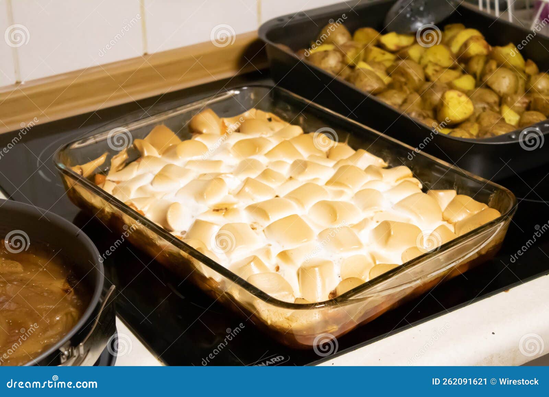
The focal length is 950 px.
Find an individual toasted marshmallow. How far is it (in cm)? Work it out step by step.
Location: (334, 213)
Edge pixels: (308, 212), (360, 214)
Apparent span = √((360 − 308)² + (214 − 212)²) = 52 px
Real span ≈ 4.4 cm
Depth = focal length × real span ÷ apparent span = 950 × 4.4 ÷ 52 = 80.4 cm
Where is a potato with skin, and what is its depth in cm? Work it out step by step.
Location: (454, 107)
Edge pixels: (437, 119), (468, 97)
Apparent span = √((468 − 437)² + (119 − 97)²) = 38 px
Real span ≈ 3.7 cm
Depth = focal length × real span ÷ apparent span = 950 × 3.7 ÷ 38 = 92.5 cm
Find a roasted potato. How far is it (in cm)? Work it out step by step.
Location: (367, 81)
Edge pixels: (352, 73), (385, 88)
Apparent span = √((385 − 352)² + (88 − 73)²) = 36 px
Real span ≈ 3.7 cm
Depth = focal length × real span ÷ apparent span = 950 × 3.7 ÷ 36 = 97.6 cm
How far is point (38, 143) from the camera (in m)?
0.965
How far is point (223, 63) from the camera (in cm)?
112.0
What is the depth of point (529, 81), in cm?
99.9
